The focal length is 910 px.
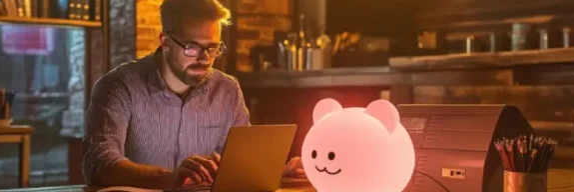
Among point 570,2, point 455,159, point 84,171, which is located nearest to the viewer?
point 455,159

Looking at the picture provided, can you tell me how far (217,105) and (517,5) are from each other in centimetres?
328

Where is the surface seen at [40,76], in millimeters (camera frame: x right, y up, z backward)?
(-1685, 133, -6272)

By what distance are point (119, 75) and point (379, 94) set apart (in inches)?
108

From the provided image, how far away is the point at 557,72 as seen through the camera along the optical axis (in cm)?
437

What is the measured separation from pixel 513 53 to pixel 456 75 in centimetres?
43

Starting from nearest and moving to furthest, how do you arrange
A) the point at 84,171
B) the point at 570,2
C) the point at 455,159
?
the point at 455,159 < the point at 84,171 < the point at 570,2

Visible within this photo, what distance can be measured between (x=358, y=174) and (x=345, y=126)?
0.09 meters

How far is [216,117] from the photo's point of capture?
2.95 metres

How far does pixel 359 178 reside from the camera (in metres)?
1.61

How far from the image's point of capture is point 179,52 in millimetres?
2755

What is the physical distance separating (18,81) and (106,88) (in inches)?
146

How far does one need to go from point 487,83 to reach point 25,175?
2.53 metres

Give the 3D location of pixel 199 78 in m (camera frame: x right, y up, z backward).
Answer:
(-0.27, 0.05, -2.80)

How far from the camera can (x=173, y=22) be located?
2.75m

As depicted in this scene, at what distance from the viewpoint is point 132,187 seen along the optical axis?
223cm

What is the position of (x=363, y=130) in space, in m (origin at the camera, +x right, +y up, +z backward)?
(0.13, -0.06, -1.60)

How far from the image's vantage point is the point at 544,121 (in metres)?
4.54

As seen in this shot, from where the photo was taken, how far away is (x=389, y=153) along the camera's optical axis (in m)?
1.61

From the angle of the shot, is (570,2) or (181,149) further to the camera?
(570,2)

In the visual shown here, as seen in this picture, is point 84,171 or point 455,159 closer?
point 455,159

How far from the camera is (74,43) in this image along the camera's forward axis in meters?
6.24

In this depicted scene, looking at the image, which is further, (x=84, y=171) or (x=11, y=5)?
(x=11, y=5)
